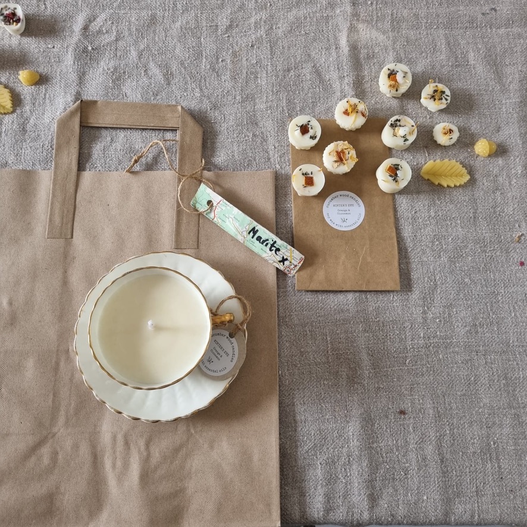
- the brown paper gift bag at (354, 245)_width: 9 centimetres
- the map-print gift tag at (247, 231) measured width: 2 centimetres
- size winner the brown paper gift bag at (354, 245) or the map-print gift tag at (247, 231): the brown paper gift bag
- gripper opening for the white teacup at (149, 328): 9 centimetres
